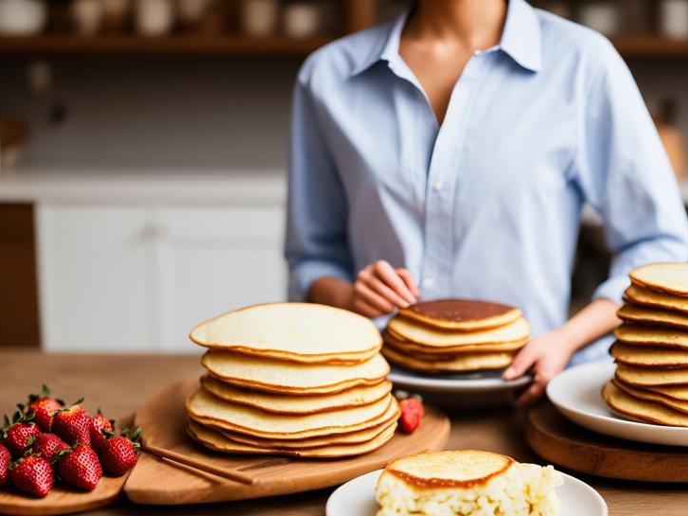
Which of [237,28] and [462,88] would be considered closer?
[462,88]

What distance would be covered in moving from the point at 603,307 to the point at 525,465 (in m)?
0.57

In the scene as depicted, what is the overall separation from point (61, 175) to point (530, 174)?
2916 millimetres

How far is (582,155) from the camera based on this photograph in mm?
1606

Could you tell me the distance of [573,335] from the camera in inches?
56.5

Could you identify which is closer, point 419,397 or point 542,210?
point 419,397

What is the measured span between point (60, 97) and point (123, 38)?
1.89ft

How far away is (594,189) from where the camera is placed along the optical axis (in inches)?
64.0

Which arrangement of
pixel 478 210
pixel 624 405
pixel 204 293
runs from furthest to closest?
pixel 204 293
pixel 478 210
pixel 624 405

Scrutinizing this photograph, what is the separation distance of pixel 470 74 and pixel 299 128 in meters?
0.34

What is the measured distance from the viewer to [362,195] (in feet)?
5.49

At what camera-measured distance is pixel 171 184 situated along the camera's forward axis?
386 cm

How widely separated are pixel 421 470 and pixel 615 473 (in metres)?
0.28

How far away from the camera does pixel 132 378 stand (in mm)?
1609

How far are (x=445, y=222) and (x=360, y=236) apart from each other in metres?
0.17

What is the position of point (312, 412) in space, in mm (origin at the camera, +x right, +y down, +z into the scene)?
(-36, 177, 1137)

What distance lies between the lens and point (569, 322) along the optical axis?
4.79 feet

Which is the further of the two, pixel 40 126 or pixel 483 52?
pixel 40 126

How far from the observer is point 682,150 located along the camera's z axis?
3.93 meters

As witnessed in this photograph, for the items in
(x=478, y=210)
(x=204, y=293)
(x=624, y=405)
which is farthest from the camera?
(x=204, y=293)

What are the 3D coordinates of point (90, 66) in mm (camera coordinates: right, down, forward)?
(-1112, -839, 4366)

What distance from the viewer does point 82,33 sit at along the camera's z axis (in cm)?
406

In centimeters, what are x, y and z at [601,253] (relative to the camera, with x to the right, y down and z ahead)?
(99, -2, 378)
